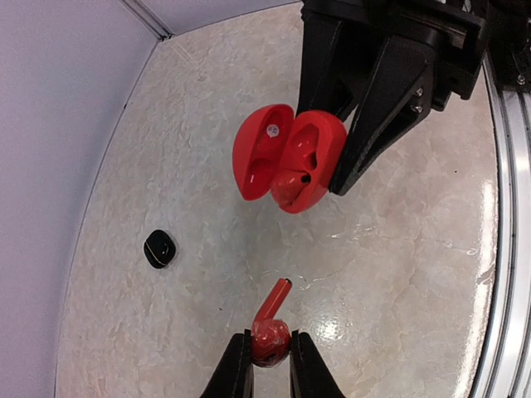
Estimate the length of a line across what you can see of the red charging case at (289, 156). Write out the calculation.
True span ≈ 4.6 cm
Opposite edges: (235, 140), (333, 170)
Apparent span = √((333 - 235)² + (170 - 140)²) = 102 px
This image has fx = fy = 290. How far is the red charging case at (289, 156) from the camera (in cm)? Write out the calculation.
Depth = focal length · true span / apparent span = 290 · 4.6 / 102 = 13.1 cm
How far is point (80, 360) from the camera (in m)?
0.434
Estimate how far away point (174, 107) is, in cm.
51.7
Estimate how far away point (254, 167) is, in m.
0.131
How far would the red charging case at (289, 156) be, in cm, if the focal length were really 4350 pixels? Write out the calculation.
Depth = focal length · true span / apparent span = 4350 · 4.6 / 102 = 196.2 cm
